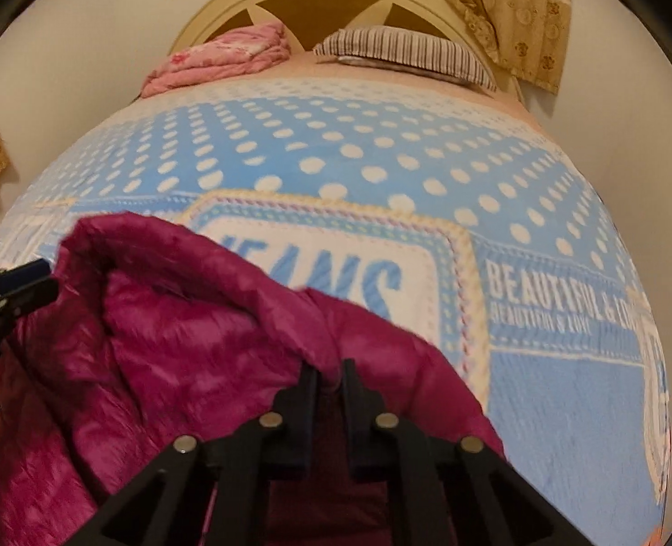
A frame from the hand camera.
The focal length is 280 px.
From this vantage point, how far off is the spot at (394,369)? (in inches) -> 5.4in
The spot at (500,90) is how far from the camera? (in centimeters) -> 87.0cm
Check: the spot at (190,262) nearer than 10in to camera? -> yep
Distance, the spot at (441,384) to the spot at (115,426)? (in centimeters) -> 20.5cm
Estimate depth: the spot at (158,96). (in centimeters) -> 70.4cm
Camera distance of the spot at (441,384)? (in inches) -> 5.3in
